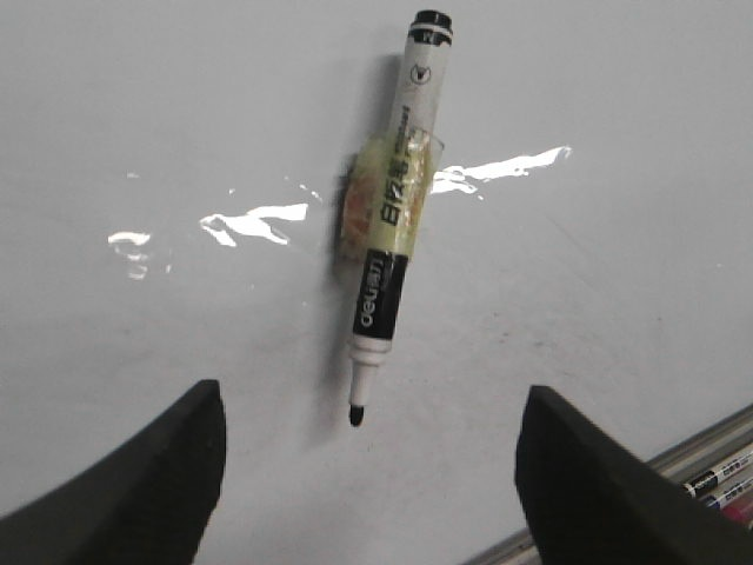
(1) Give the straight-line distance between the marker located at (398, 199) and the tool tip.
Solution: 8.9 cm
